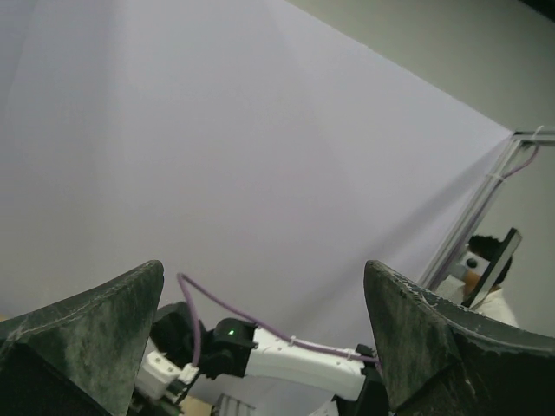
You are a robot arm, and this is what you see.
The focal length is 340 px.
Operator: Next, the distance between pixel (428, 127) and pixel (70, 52). I need it in centimetres.
Robot: about 78.9cm
Operator: I'd like the distance from the camera to pixel (428, 127). I need it in centimetres.
Robot: about 73.7cm
Operator: Tell me how much more distant pixel (420, 81) is than pixel (353, 362). I need it in centimetres.
Robot: about 17.9cm
Operator: Work out which of pixel (270, 259) and pixel (434, 59) is closer to the camera.
Robot: pixel (270, 259)
Operator: Tell me the distance from the camera to pixel (70, 52). I need it in centimetres.
Robot: about 71.1cm
Operator: 100cm: is pixel (181, 238) farther than that from the camera? Return a boolean.
Robot: false
